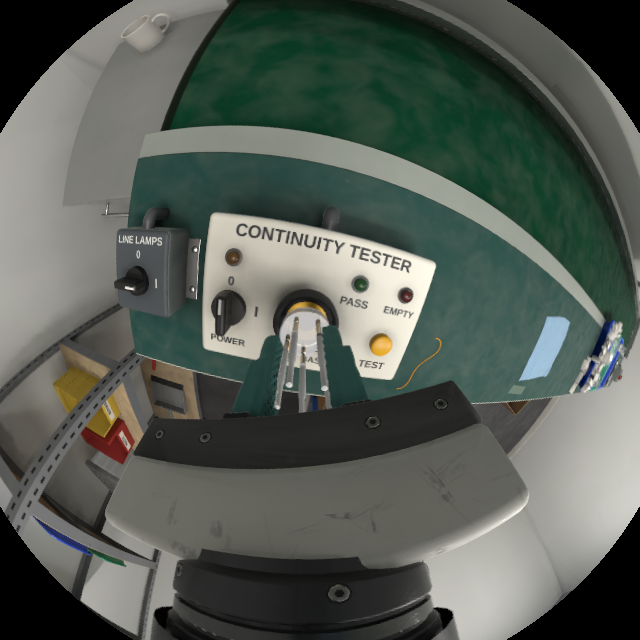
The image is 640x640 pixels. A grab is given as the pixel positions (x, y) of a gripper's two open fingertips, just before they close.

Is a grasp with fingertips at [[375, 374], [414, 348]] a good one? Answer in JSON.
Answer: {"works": false, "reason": "misses"}

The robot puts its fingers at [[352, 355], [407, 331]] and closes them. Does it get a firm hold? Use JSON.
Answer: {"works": true}

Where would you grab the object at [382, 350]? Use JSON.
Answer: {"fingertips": [[360, 354], [399, 331]]}

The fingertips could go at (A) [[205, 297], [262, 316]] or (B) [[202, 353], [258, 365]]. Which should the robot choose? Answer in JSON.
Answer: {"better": "A", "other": "misses"}

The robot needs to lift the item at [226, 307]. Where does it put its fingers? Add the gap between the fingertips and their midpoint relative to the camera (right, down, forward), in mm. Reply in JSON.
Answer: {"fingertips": [[211, 306], [256, 313]], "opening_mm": 41, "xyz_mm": [-73, -9, 177]}

